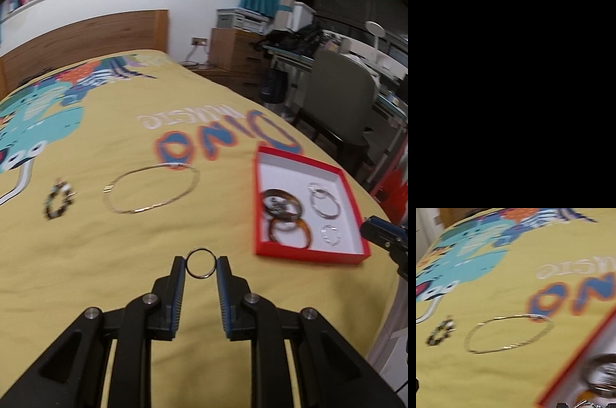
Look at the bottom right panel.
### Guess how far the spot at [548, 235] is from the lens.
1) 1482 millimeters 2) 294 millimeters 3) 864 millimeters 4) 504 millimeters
3) 864 millimeters

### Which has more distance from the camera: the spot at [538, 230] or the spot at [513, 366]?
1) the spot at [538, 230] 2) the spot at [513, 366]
1) the spot at [538, 230]

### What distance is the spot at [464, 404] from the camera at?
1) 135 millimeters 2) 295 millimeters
2) 295 millimeters

